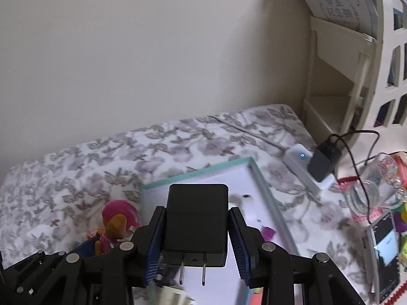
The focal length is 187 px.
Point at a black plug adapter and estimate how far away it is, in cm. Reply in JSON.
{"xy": [196, 222], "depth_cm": 10.5}
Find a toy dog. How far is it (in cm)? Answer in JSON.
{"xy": [118, 227], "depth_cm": 14.9}
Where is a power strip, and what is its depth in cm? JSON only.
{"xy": [309, 169], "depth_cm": 30.0}
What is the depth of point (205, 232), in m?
0.100
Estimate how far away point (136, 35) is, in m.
0.357
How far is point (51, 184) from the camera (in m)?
0.456
